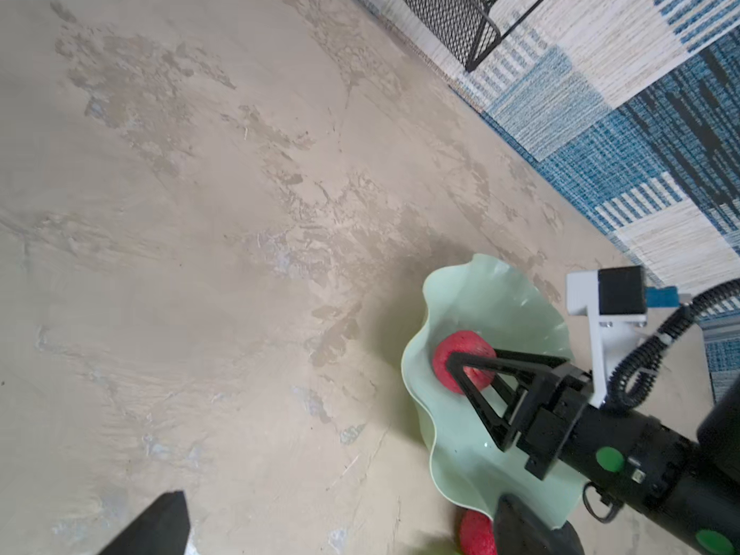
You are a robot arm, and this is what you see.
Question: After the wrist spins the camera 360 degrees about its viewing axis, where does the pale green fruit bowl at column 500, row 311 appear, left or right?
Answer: right

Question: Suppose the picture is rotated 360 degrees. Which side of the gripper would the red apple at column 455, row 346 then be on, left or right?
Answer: right

